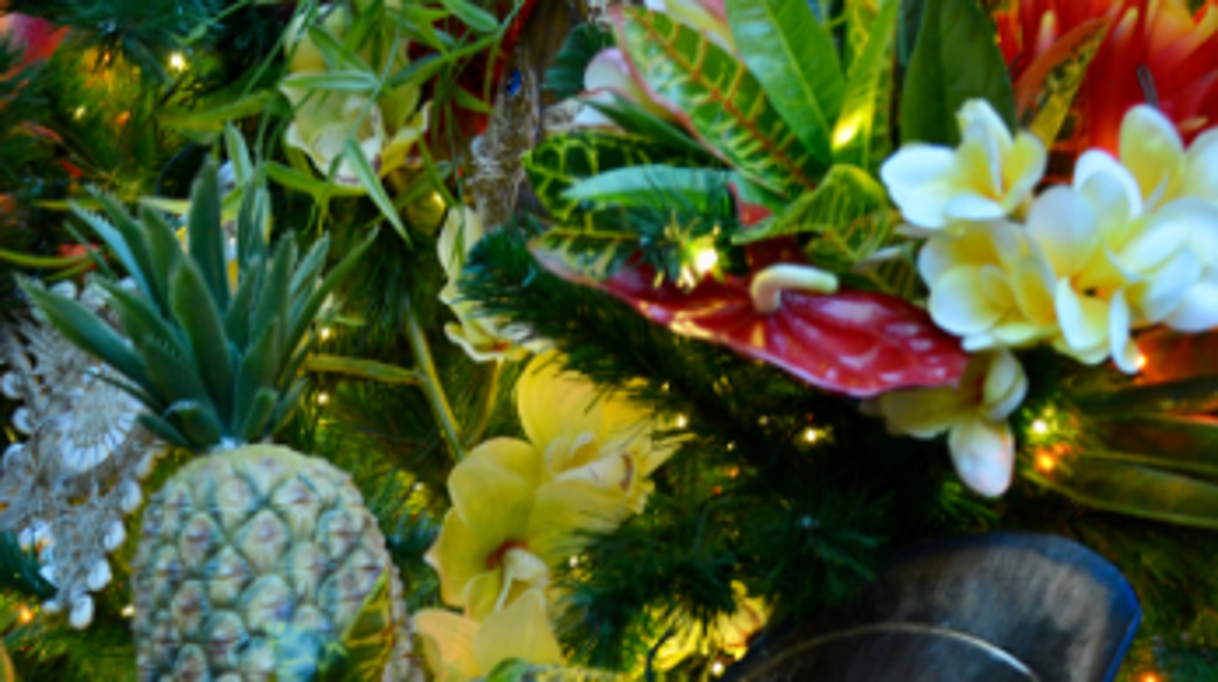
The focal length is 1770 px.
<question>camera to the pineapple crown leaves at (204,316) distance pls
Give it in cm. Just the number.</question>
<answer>66.0</answer>
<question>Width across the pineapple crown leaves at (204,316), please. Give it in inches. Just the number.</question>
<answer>4.3</answer>
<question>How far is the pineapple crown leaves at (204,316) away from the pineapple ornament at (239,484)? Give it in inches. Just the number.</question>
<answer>2.9</answer>
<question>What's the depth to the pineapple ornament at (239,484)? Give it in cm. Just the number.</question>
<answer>63.1</answer>
